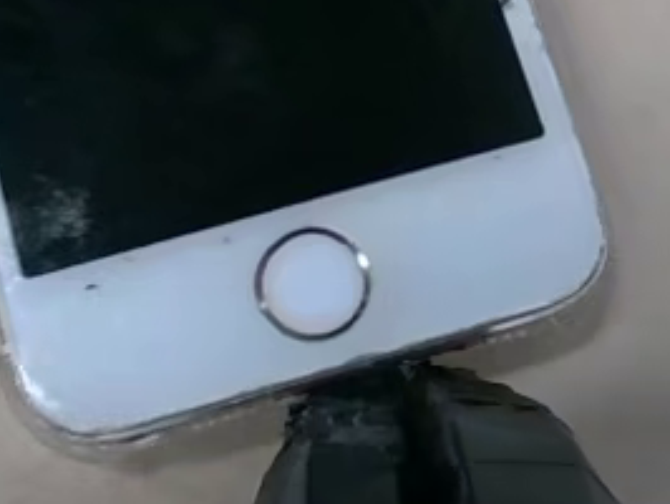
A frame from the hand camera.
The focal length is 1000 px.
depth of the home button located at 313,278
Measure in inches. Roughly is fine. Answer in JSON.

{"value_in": 4}

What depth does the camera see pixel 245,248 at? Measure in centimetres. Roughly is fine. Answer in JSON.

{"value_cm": 9}

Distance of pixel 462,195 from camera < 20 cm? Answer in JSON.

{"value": true}

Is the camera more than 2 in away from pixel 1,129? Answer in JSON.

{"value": true}

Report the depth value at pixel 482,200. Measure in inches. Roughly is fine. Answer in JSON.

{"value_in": 4}

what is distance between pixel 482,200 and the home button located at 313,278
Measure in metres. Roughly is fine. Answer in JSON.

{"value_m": 0.02}

